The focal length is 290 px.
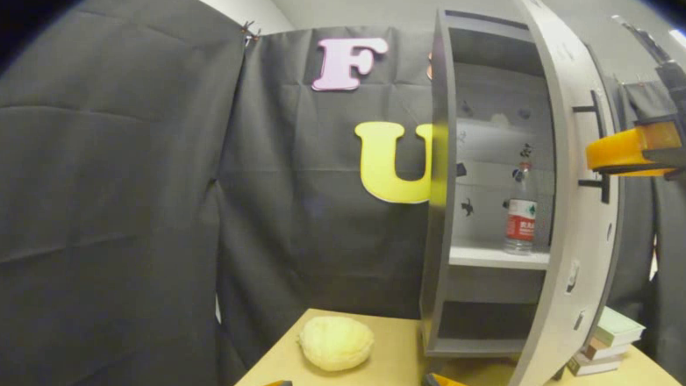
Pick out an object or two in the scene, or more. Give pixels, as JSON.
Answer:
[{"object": "clear bottle", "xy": [522, 215]}, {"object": "grey cabinet", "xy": [444, 189]}]

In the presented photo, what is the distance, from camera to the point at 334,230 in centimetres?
82.2

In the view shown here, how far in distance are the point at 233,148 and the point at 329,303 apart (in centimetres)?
66.4

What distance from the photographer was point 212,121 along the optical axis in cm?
91.6

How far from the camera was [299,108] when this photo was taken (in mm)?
885

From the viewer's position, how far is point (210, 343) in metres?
0.840

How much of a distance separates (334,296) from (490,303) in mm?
470

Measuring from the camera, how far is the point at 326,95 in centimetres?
87.7

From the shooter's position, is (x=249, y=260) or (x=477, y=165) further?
(x=249, y=260)

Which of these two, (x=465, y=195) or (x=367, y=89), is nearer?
(x=465, y=195)

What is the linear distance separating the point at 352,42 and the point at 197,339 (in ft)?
4.498

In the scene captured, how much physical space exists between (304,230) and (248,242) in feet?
0.654

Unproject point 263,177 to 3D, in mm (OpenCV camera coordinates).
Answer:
(-251, -61, 869)

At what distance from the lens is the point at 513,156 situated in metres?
0.562

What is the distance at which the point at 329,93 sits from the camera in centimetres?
87.7

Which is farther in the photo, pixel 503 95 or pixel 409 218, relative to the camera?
pixel 409 218

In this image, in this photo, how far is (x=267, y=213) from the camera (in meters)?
0.857

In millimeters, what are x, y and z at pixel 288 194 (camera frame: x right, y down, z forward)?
(-168, 1, 851)
